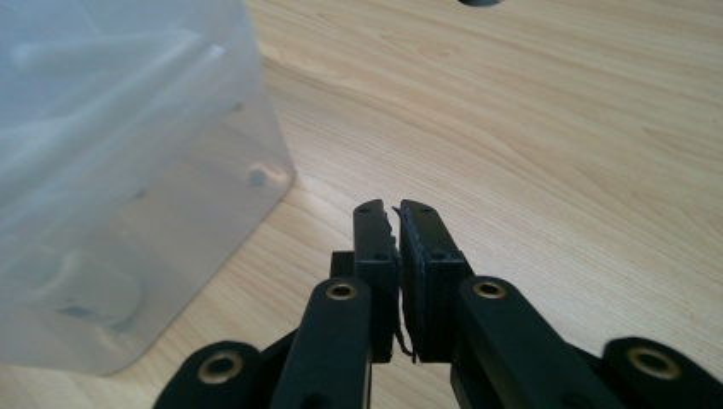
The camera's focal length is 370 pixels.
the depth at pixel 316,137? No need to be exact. 0.28 m
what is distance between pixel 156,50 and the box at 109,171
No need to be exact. 0.05 m
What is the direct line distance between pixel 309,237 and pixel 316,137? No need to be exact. 0.08 m
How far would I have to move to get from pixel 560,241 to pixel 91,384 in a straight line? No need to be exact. 0.27 m
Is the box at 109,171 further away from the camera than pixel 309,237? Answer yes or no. no
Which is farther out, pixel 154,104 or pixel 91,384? pixel 91,384
